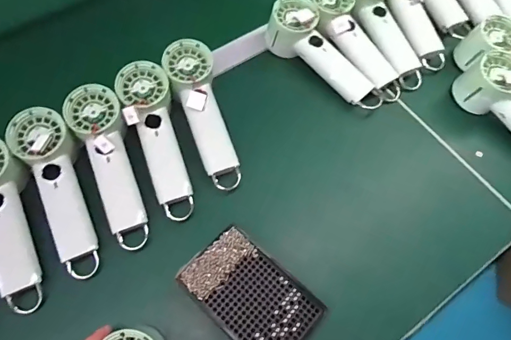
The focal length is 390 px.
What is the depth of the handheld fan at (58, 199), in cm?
46.5
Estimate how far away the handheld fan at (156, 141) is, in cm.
48.2
